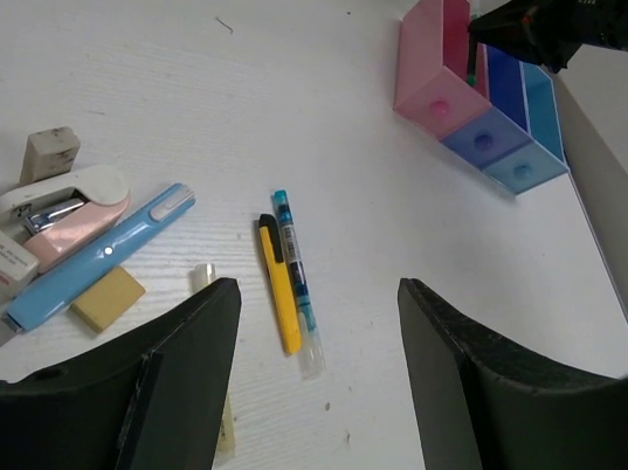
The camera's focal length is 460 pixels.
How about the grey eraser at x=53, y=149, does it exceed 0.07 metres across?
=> No.
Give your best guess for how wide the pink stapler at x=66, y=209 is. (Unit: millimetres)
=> Approx. 39 millimetres.
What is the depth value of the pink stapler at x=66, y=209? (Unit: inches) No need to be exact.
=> Approx. 10 inches.
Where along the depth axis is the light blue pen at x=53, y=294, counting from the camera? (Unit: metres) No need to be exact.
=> Approx. 0.24 metres.
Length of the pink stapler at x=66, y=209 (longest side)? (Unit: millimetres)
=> Approx. 56 millimetres.
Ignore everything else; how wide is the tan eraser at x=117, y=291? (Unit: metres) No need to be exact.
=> Approx. 0.02 metres.
